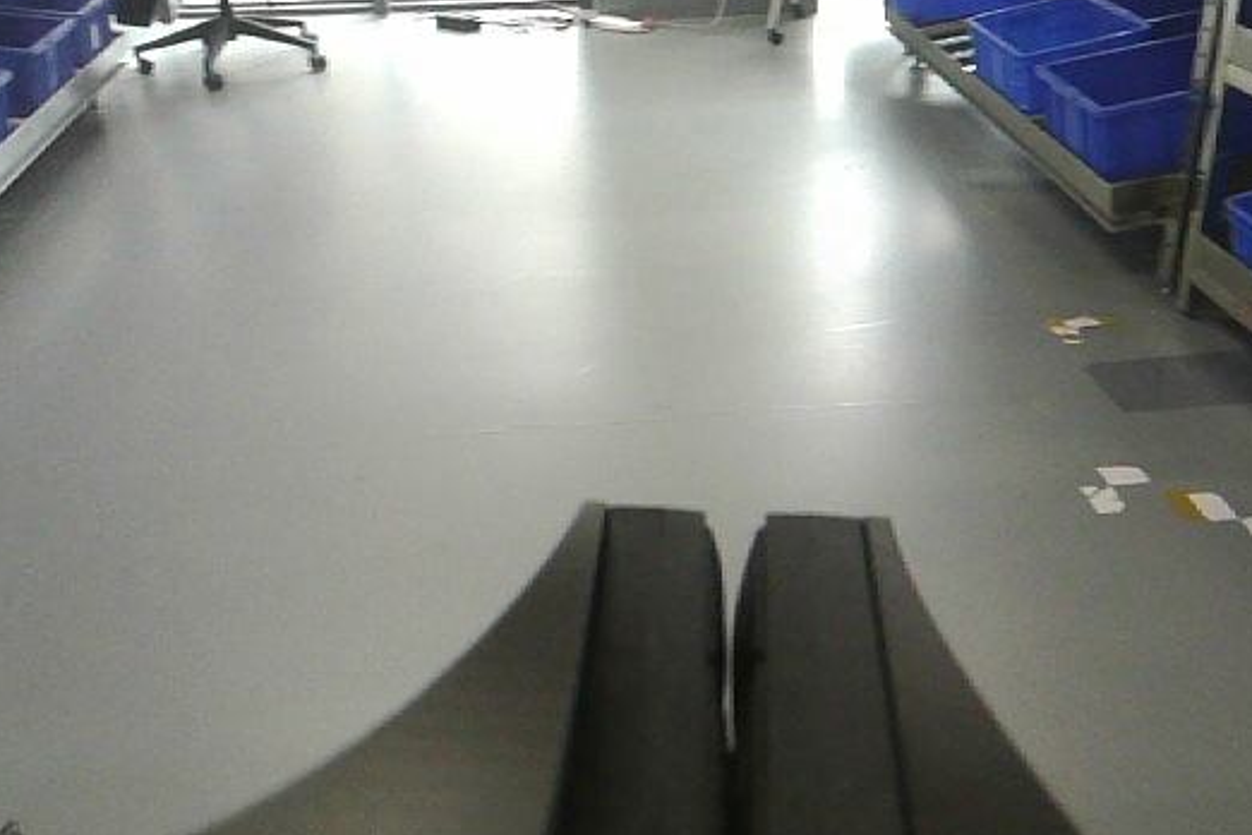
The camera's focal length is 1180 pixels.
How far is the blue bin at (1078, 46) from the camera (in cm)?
285.1
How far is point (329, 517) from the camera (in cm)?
177.9
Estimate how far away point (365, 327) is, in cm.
233.9
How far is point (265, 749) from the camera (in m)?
1.379
